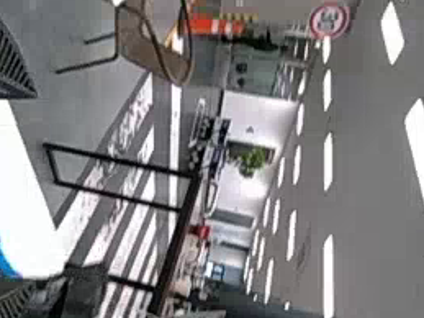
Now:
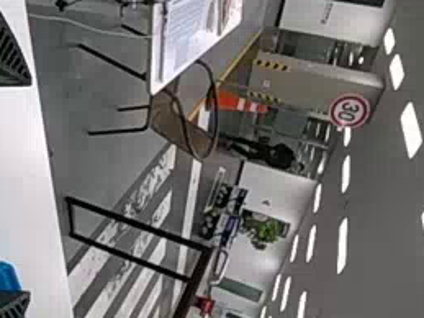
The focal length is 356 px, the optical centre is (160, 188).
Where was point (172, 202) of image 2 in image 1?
[156, 139]
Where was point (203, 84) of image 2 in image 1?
[174, 5]
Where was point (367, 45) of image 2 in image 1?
out of view
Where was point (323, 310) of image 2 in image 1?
[312, 224]
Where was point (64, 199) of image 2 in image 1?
[42, 146]
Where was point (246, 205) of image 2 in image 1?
[230, 135]
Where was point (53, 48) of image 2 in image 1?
out of view
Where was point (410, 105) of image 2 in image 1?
[390, 5]
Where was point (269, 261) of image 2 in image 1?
[257, 188]
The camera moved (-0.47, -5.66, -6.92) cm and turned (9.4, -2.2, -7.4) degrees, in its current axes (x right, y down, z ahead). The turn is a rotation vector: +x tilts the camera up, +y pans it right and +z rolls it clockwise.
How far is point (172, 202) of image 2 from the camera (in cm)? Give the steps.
Same point in image 1: (156, 139)
Lens distortion: small
Without the rotation = (156, 139) rotated by (-9.4, 2.2, 7.4) degrees = (172, 198)
Shift in y = 198 - 202 = -4 px, too small to triangulate
Depth ≈ 487.6 cm
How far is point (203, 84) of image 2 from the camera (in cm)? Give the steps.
Same point in image 1: (174, 5)
Lens distortion: small
Without the rotation = (174, 5) rotated by (-9.4, 2.2, 7.4) degrees = (205, 77)
Shift in y = 77 - 84 = -7 px, too small to triangulate
Depth ≈ 476.5 cm
